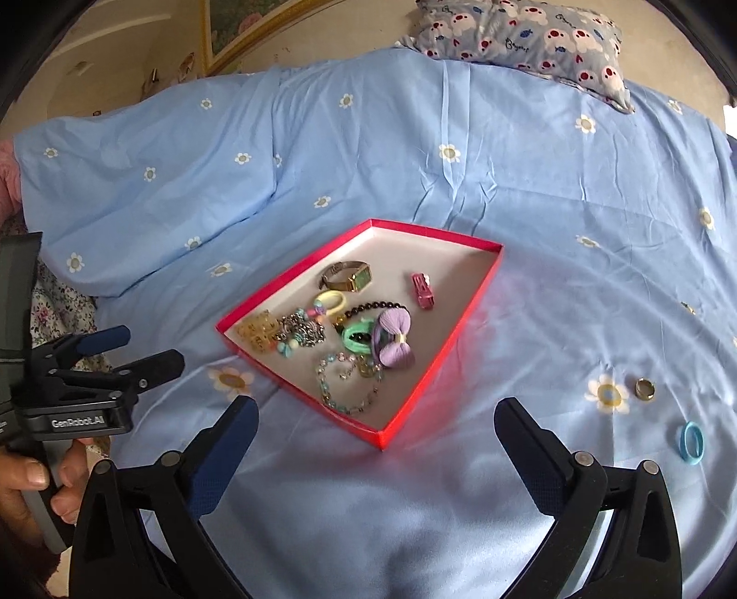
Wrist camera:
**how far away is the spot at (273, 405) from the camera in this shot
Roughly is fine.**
21 cm

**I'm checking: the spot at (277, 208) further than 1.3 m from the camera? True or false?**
false

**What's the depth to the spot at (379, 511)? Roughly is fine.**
13 cm

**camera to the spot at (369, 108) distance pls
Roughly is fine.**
56 cm

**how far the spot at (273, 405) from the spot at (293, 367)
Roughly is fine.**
4 cm

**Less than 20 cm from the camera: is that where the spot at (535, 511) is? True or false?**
true

